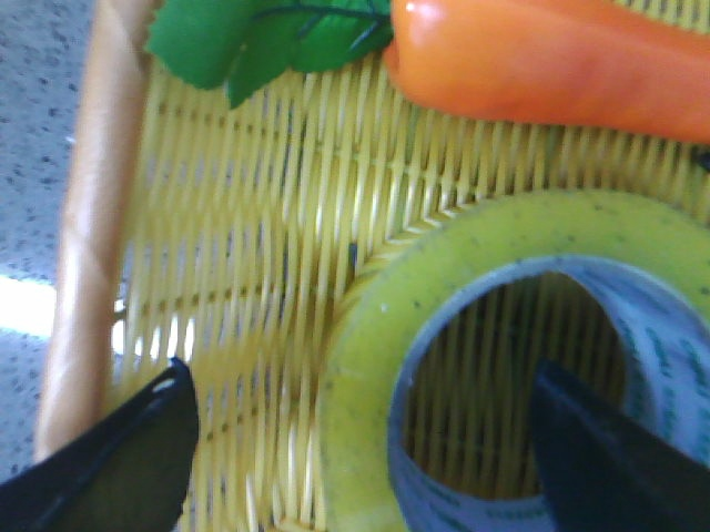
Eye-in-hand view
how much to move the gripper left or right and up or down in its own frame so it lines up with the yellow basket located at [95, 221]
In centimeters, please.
5.5 centimeters to the left; 3.8 centimeters up
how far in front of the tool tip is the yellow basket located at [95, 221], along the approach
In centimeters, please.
~1.0 centimeters
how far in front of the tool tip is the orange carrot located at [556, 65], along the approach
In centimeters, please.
~4.8 centimeters
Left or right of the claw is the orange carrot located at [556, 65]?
Right
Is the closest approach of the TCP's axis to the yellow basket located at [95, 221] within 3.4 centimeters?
No
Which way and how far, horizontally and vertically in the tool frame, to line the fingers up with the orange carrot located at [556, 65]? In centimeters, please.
5.0 centimeters to the right; 6.7 centimeters up
